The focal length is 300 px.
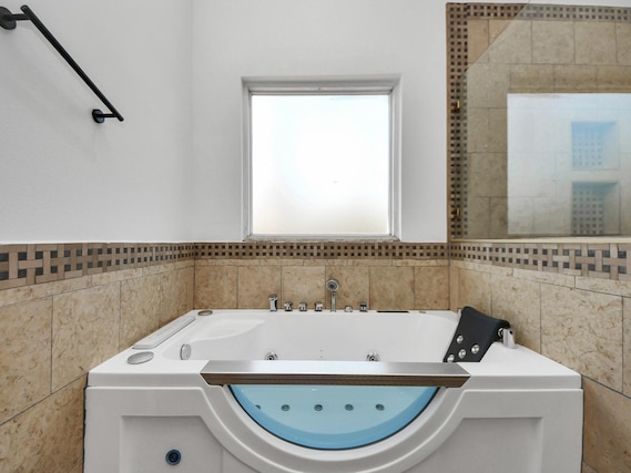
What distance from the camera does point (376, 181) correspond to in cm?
194

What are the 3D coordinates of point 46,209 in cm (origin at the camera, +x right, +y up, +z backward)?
(-72, 7, -76)

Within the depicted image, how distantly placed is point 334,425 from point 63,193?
3.51 ft

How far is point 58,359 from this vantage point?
77cm

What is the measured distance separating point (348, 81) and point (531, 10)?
0.92 metres

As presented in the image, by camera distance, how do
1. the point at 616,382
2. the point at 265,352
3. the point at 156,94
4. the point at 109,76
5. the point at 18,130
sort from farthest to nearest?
the point at 265,352, the point at 156,94, the point at 109,76, the point at 616,382, the point at 18,130

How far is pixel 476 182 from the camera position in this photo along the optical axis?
1.73 meters

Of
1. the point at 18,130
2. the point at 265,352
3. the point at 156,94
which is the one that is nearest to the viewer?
the point at 18,130

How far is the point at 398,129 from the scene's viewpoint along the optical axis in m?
1.86

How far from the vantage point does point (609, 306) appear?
2.89ft

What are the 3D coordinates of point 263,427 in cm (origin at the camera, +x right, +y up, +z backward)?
(-16, -59, -90)

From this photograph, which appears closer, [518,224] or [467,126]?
[518,224]

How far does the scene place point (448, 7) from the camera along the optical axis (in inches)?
71.1

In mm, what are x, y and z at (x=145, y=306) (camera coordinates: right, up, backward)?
(-726, -298, -1227)

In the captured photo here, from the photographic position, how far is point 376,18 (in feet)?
5.86

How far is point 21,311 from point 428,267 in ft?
5.87

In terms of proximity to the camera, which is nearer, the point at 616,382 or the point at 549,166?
the point at 616,382

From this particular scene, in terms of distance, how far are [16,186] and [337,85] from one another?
169 centimetres

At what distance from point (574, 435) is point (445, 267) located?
3.22 feet

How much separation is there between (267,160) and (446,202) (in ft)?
3.77

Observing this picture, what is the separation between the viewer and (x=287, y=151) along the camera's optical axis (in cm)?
193

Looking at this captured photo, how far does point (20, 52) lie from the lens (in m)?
0.68

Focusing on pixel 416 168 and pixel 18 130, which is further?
pixel 416 168
